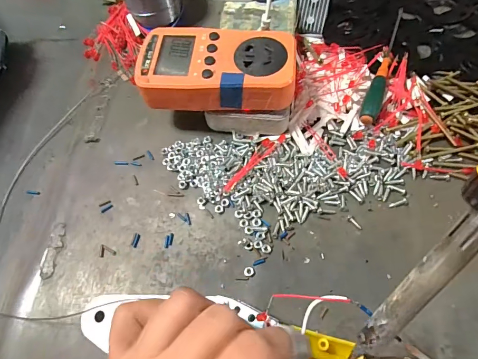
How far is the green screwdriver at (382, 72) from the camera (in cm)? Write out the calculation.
Edges: (402, 8), (360, 121)
Physical size across the line of sight ≈ 11.6 cm
Size in the image = √((402 − 360)² + (121 − 8)²) = 121 px
Focal length ≈ 340 px
Depth = focal length × physical size ÷ size in the image = 340 × 11.6 ÷ 121 = 32.6 cm
